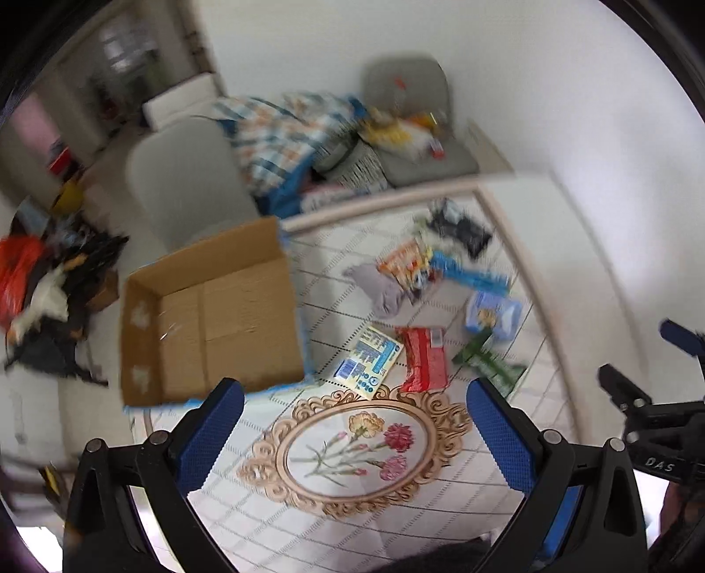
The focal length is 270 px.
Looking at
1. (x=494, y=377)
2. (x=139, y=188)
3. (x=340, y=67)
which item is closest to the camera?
(x=494, y=377)

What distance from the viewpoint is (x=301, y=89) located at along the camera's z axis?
80.7 centimetres

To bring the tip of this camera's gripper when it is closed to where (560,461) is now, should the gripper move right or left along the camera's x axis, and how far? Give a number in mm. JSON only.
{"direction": "right", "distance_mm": 62}

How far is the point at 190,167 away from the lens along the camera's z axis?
62.1 cm

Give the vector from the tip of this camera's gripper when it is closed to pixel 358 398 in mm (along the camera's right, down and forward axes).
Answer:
(5, 106, 237)

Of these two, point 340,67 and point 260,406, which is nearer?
point 260,406

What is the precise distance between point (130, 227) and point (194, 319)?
6.008 feet

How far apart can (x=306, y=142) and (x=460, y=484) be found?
0.981 m

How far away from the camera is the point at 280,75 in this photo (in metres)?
0.731

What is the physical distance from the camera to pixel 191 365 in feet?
1.264

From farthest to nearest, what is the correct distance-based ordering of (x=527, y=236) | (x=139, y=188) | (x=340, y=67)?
1. (x=340, y=67)
2. (x=139, y=188)
3. (x=527, y=236)

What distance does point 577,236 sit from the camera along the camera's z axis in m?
0.464

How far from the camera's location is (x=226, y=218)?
80.1 centimetres

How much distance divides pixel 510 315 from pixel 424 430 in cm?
22.2

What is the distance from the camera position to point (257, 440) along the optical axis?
1.143ft

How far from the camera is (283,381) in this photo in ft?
1.218

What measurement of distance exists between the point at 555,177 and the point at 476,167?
419mm

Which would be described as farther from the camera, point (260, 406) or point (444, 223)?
point (444, 223)

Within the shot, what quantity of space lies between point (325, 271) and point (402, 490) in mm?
367

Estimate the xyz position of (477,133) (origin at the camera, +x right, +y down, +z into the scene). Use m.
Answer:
(0.475, -0.643, 0.824)

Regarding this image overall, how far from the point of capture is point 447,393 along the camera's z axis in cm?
36.5

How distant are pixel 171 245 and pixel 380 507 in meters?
0.978

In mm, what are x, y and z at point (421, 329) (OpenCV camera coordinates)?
(101, 44, 402)

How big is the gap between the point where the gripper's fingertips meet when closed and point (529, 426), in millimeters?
85

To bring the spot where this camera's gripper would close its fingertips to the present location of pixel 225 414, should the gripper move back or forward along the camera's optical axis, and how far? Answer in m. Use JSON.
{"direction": "back", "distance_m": 0.040}

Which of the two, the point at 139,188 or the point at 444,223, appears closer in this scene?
the point at 444,223

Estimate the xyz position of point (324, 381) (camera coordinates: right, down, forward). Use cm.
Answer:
(-4.5, 12.0, 38.0)
